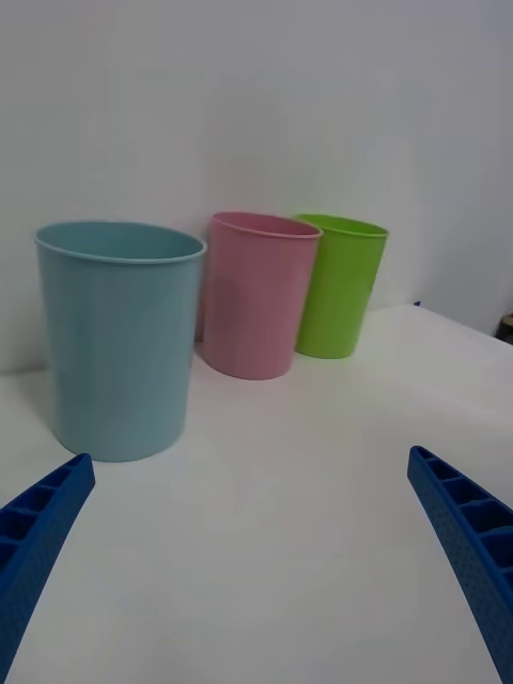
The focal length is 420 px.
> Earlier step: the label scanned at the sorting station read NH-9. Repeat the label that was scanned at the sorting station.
The label scanned at the sorting station was NH-9.
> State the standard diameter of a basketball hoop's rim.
18 inches (about 46 cm)
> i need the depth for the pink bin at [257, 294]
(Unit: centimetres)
56.8
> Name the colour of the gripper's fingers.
Dark blue
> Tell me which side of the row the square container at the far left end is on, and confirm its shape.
It's at the left, but round, not square
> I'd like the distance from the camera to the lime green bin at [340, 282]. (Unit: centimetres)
65.9
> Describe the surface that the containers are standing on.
A smooth white surface
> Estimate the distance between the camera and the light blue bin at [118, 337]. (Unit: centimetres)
37.4
